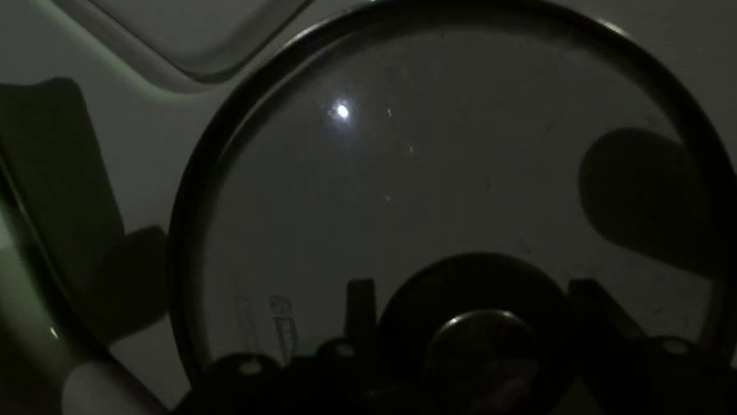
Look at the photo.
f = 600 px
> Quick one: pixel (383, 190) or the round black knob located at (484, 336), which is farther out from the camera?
pixel (383, 190)
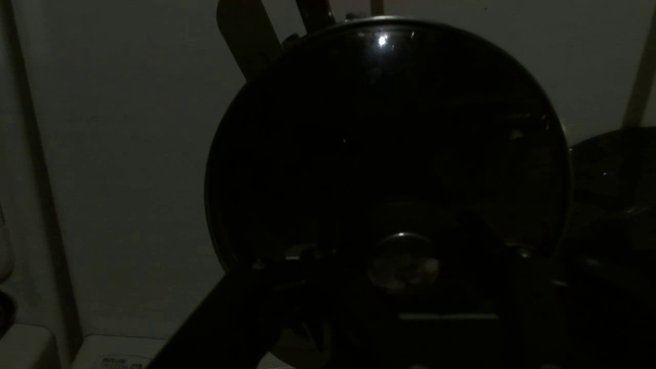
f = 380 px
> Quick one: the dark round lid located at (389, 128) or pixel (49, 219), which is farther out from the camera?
pixel (49, 219)
